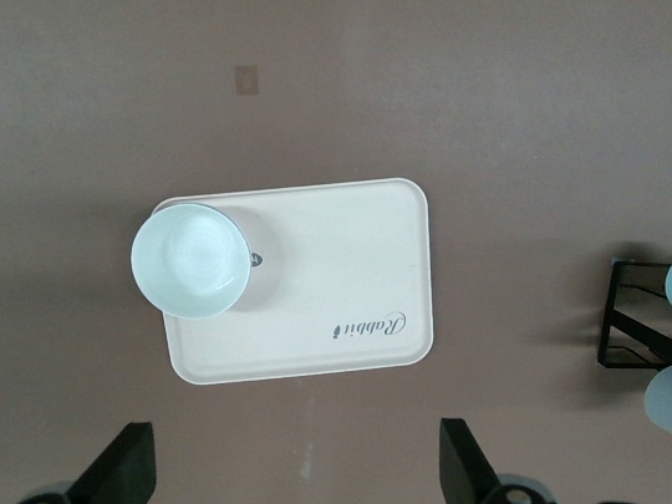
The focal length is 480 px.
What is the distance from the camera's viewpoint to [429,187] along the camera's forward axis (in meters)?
0.538

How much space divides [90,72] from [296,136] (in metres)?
0.224

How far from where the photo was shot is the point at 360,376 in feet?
1.910

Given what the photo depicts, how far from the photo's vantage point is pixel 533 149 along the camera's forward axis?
0.535 m

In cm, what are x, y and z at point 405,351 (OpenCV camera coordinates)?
(8.2, 11.8, 57.6)

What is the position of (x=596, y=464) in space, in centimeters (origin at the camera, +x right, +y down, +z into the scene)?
(33.7, 27.5, 62.6)

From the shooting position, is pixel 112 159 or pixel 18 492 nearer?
pixel 112 159

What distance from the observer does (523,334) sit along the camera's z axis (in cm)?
58.2

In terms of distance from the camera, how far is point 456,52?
20.04 inches

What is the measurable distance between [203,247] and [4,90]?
26.2 centimetres

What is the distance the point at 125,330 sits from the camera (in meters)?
0.555

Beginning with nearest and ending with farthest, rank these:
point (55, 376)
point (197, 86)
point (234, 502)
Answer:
1. point (197, 86)
2. point (55, 376)
3. point (234, 502)

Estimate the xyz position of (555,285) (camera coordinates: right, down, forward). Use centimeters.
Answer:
(25.9, 4.0, 57.1)

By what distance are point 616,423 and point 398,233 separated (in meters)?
0.380

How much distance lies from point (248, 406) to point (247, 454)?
0.066 m

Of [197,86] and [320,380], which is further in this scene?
[320,380]

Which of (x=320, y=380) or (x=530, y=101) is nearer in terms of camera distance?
(x=530, y=101)

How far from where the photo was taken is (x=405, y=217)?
0.541 metres

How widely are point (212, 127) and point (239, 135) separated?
0.030 meters

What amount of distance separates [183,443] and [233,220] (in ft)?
0.979

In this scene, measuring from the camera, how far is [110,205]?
52.4 centimetres

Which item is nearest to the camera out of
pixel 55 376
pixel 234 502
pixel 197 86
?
pixel 197 86

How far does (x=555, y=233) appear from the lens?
55.7 cm
